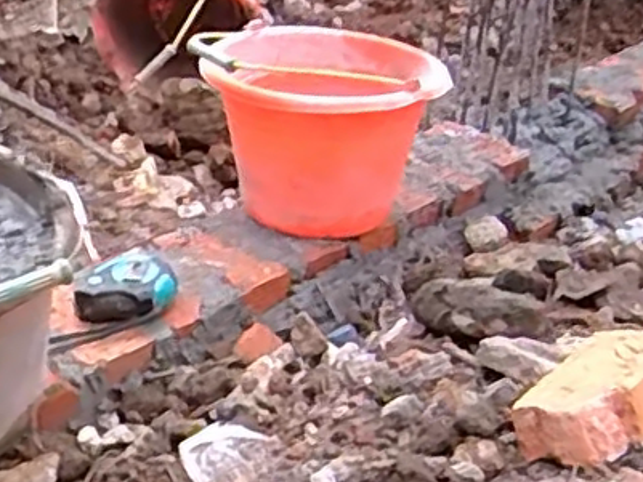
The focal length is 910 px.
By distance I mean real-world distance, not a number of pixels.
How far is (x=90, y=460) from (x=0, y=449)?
0.073m

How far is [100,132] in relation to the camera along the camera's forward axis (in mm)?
1554

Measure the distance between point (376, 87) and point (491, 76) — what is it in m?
0.601

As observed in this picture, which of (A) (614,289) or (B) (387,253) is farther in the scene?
(B) (387,253)

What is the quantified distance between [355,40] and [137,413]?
0.579m

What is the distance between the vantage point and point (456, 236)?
124.7 centimetres

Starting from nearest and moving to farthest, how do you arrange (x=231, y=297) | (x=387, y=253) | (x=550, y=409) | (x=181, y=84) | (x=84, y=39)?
(x=550, y=409) → (x=231, y=297) → (x=387, y=253) → (x=181, y=84) → (x=84, y=39)

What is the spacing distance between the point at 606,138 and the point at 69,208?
1105mm

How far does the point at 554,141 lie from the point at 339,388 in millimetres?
878

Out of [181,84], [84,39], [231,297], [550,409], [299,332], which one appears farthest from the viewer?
[84,39]

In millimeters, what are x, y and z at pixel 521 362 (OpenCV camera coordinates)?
(158, 96, 713)

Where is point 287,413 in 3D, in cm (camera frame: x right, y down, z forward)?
(-2.9, 15.0, 78.8)

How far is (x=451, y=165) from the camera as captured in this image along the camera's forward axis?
1.333m

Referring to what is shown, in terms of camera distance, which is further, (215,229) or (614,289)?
(215,229)

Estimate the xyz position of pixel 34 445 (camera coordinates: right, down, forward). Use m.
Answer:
(-0.244, 0.174, 0.780)

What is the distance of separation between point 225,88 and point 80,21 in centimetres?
82.6

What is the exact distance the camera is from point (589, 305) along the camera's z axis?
0.875 m

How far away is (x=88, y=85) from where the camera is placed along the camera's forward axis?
1.622m

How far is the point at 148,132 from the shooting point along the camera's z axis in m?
1.525

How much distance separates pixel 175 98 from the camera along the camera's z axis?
1.545 metres

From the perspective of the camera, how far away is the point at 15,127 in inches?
52.39

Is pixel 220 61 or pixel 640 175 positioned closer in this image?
pixel 220 61

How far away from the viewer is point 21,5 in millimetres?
1393
